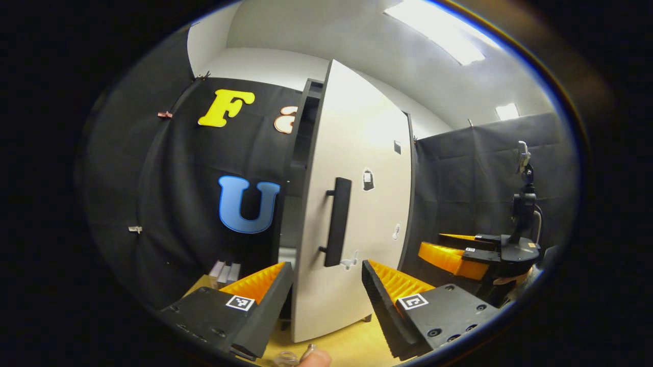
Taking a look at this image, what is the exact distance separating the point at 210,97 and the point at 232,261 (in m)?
1.087

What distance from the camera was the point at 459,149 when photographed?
1002 millimetres

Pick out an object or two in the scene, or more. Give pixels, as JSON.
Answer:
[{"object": "yellowish wooden bench", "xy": [352, 344]}]

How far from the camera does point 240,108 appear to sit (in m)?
0.758

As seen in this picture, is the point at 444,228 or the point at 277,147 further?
the point at 444,228

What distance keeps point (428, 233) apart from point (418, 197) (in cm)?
37.3

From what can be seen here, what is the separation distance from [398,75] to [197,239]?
220.8 centimetres

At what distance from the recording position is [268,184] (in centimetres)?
78.2

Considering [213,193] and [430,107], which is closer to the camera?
[213,193]

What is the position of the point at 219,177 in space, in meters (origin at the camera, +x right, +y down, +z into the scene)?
(-0.521, -0.048, 0.681)

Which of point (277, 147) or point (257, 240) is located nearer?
point (257, 240)

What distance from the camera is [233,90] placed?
74.7 cm

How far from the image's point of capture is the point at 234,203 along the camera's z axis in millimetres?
699

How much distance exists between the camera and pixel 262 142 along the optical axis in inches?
31.60

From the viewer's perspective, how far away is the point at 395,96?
1451mm

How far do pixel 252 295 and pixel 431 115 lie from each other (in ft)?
8.358

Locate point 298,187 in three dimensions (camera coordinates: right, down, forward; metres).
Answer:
(-0.110, 0.008, 0.663)

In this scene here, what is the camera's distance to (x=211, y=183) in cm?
66.2
